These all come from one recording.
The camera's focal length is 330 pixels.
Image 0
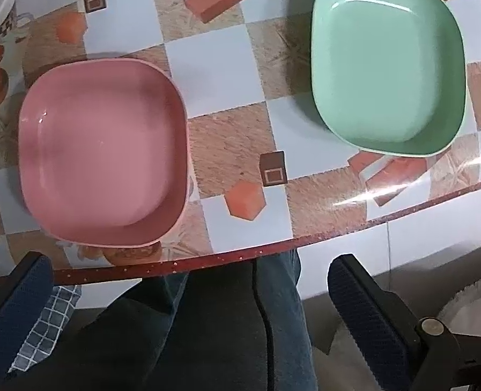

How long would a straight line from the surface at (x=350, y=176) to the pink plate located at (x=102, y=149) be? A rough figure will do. 212 mm
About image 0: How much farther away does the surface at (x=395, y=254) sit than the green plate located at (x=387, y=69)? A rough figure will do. 764 mm
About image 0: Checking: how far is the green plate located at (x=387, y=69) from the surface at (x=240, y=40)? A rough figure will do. 136 mm
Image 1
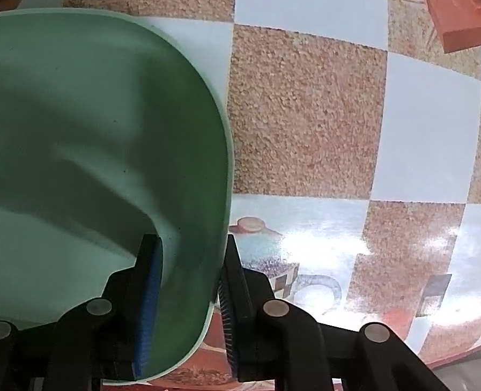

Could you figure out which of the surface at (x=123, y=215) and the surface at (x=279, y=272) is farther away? the surface at (x=279, y=272)
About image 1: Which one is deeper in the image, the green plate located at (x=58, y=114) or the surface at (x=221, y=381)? the surface at (x=221, y=381)
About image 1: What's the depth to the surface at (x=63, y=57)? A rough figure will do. 103 mm
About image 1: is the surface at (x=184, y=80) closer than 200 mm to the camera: yes
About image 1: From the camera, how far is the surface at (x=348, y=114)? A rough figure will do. 130 mm
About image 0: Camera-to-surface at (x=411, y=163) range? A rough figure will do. 284 mm
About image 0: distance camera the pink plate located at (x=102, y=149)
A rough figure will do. 253 mm
